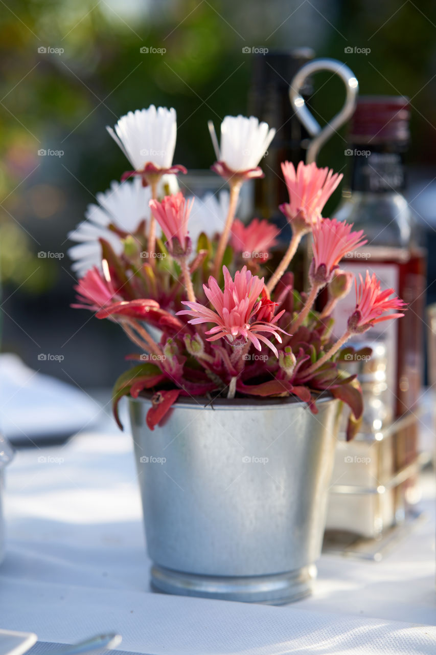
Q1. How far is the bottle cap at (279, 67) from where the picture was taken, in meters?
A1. About 0.661 m.

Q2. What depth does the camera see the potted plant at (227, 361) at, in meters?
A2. 0.523 m from the camera.

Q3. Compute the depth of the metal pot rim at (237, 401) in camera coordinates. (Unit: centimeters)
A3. Maybe 53.2 cm.

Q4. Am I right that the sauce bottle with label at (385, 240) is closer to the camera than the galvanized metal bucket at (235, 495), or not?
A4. No.

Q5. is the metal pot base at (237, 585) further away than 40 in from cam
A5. No.

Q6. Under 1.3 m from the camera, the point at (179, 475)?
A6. Yes.

